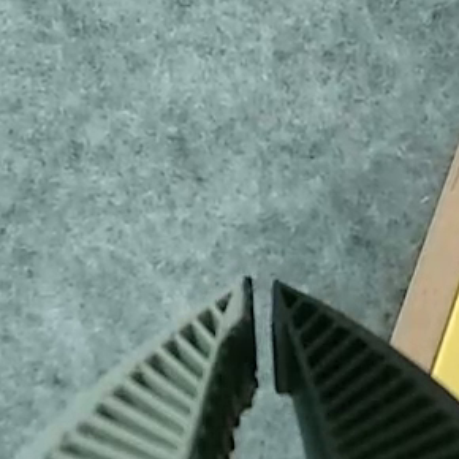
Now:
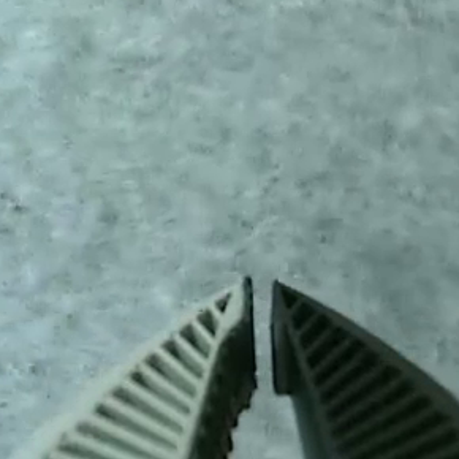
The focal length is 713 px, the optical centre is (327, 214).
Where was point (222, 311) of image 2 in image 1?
on the gripper
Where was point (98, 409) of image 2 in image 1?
on the gripper
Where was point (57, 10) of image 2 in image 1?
out of view
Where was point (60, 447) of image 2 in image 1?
on the gripper
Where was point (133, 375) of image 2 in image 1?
on the gripper
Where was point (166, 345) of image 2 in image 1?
on the gripper
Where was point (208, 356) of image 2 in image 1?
on the gripper
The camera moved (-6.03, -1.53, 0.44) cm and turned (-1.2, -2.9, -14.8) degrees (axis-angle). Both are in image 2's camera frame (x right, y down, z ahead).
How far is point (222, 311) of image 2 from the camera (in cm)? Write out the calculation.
In image 1: it moves with the camera, so can't triangulate
Depth by eye ≈ 12.0 cm
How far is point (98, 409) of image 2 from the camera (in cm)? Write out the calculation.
In image 1: it moves with the camera, so can't triangulate
Depth by eye ≈ 9.5 cm
